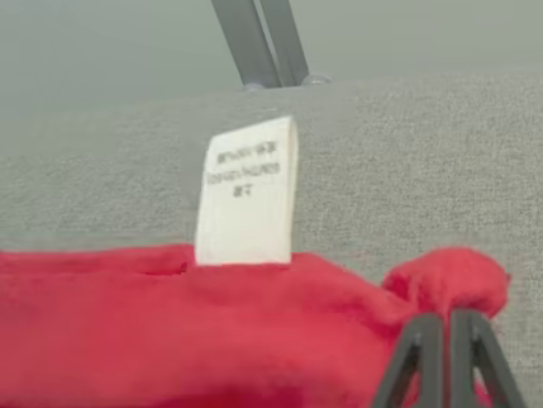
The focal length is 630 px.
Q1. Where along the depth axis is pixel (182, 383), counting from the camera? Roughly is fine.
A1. Around 15 cm.

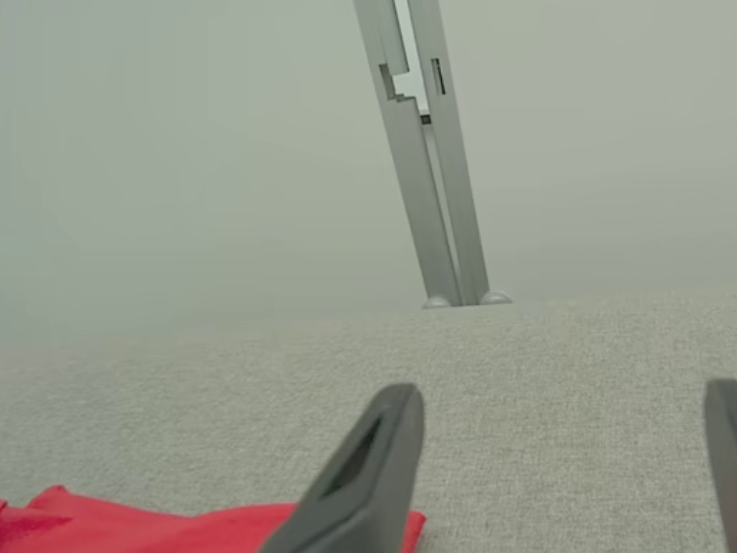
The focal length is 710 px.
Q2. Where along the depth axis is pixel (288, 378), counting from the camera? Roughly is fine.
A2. Around 46 cm.

